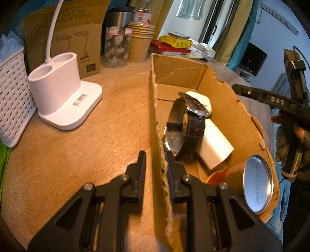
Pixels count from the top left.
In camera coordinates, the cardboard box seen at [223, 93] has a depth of 7in.
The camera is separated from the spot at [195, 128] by 4in.
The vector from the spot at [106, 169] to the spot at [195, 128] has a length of 4in.
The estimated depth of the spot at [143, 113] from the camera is 7in.
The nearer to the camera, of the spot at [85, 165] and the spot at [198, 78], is the spot at [85, 165].
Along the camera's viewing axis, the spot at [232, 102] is 6in out.
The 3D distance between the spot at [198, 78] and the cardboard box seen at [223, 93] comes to 3in.
